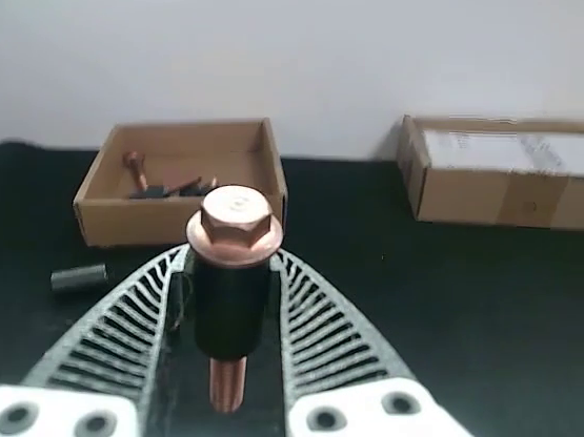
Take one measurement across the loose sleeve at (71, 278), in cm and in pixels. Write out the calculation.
Real span ≈ 3.7 cm
Edges: (51, 283), (106, 272)
Span in pixels = √((106 − 51)² + (283 − 272)²) = 56 px
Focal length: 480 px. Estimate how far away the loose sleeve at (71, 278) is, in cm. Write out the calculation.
Depth = focal length × real span / span in pixels = 480 × 3.7 / 56 = 31.7 cm
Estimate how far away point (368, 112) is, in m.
0.468
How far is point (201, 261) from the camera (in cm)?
11.4
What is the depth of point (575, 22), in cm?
40.1
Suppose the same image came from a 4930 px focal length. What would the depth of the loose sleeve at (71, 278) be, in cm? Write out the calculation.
Depth = focal length × real span / span in pixels = 4930 × 3.7 / 56 = 325.7 cm
